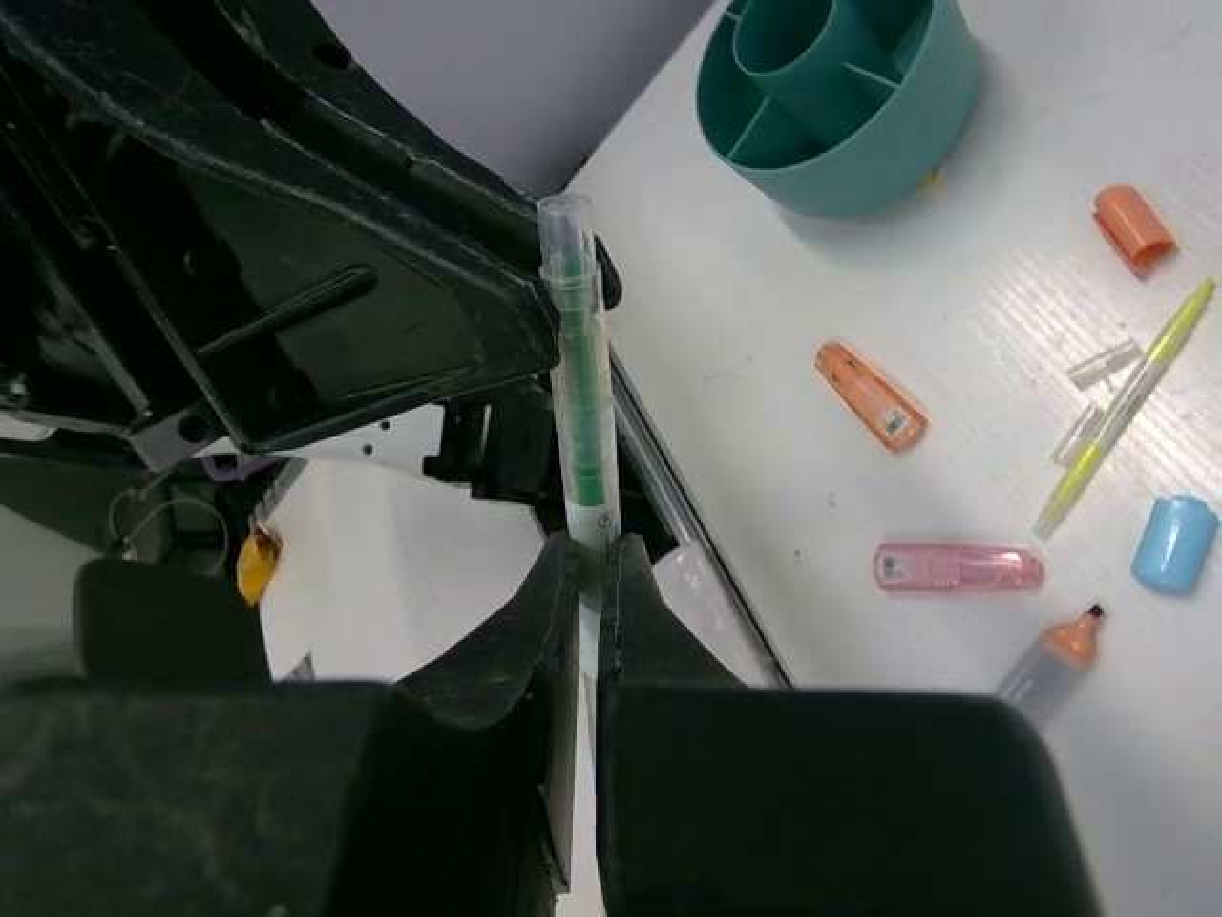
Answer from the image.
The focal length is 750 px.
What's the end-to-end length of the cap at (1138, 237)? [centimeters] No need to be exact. approximately 4 centimeters
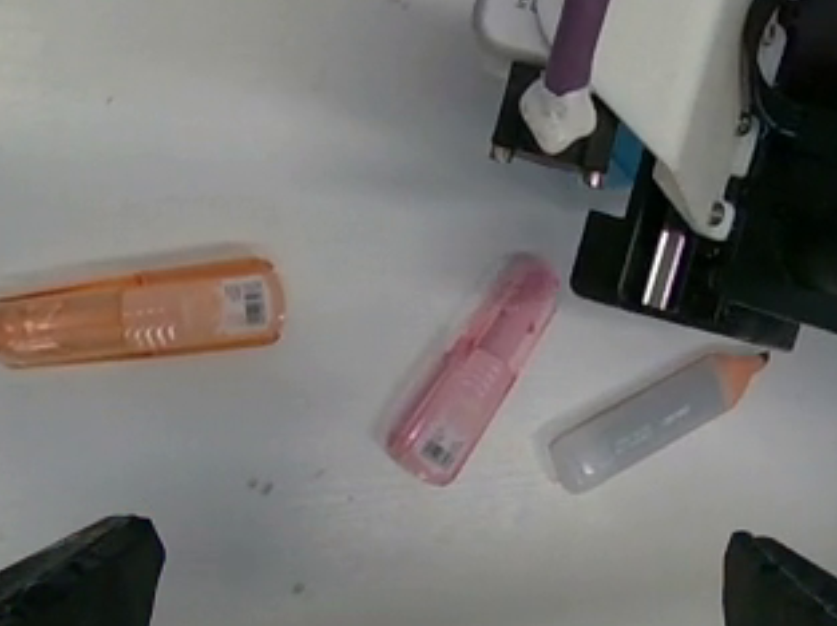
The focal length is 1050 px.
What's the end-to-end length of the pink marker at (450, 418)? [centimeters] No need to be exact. approximately 9 centimeters
